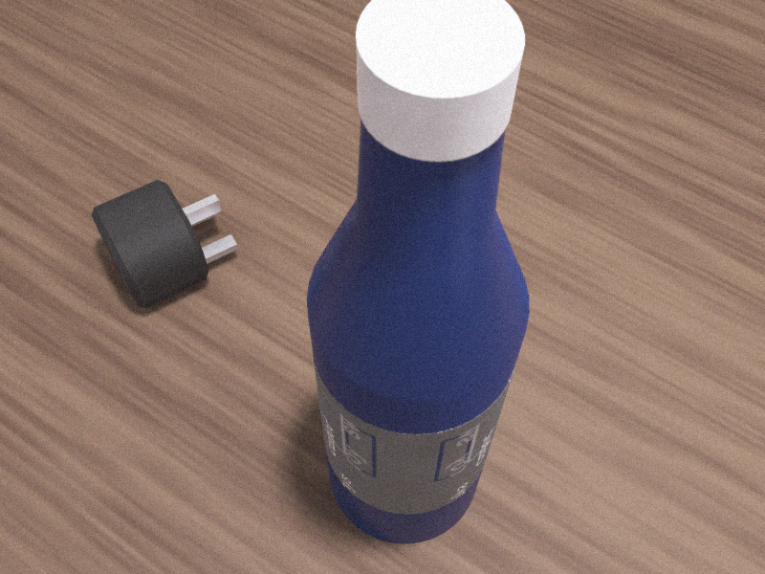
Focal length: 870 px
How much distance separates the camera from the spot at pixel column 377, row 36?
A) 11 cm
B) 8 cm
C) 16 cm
C) 16 cm

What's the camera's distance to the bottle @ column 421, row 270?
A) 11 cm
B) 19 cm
B) 19 cm

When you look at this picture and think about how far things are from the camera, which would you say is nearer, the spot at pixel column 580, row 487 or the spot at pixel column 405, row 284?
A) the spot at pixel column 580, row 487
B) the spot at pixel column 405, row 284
B) the spot at pixel column 405, row 284

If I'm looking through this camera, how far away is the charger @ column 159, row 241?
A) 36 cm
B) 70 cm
A) 36 cm

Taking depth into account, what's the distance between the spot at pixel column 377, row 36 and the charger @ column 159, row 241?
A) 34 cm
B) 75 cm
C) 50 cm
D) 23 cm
D) 23 cm

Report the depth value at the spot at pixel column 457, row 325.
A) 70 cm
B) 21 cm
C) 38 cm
B) 21 cm

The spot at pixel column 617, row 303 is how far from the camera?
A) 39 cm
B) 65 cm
A) 39 cm

